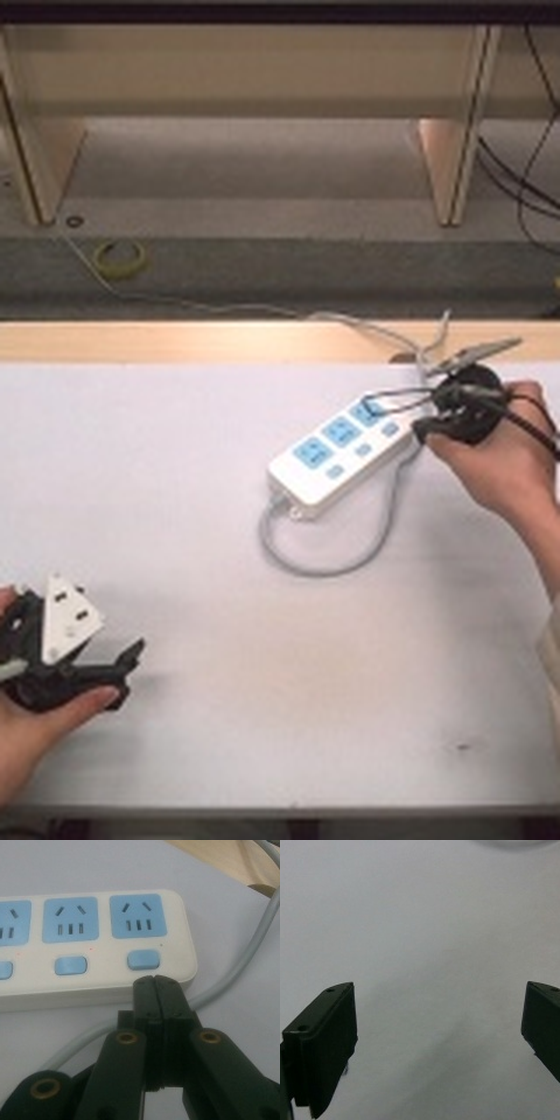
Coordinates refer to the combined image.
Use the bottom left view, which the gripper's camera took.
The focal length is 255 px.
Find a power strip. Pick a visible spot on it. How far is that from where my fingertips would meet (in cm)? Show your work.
Where the fingertips would meet: at (151, 994), depth ≈ 11.2 cm
Power strip: at (47, 950), depth ≈ 15.0 cm
Ahead = object depth − fingertip depth = 15.0 − 11.2 = 3.8 cm
Right of the fingertips ≈ -5.9 cm
Down from the fingertips ≈ -2.4 cm
Straight-line distance = √(ahead² + right² + down²) = √(3.8² + (-5.9)² + (-2.4)²) = 7.4 cm
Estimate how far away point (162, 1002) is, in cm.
8.8
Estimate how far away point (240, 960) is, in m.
0.18
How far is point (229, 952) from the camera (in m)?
0.19
